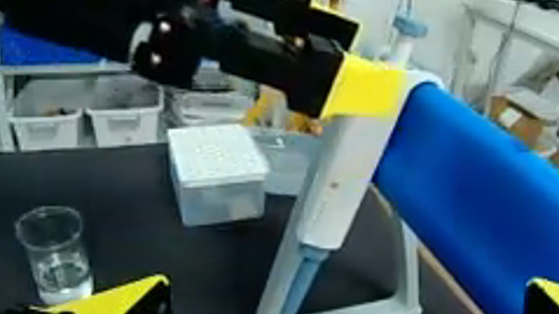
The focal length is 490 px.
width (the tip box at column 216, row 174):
114 millimeters
